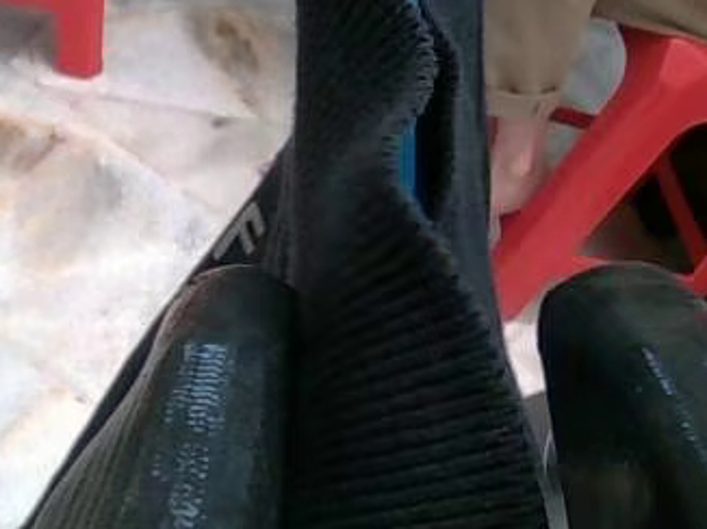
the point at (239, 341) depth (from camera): 7.8 cm
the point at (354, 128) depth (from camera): 8.8 cm
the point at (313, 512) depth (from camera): 7.9 cm
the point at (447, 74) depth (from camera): 9.9 cm
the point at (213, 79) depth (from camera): 130.4 cm
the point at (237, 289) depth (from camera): 8.4 cm
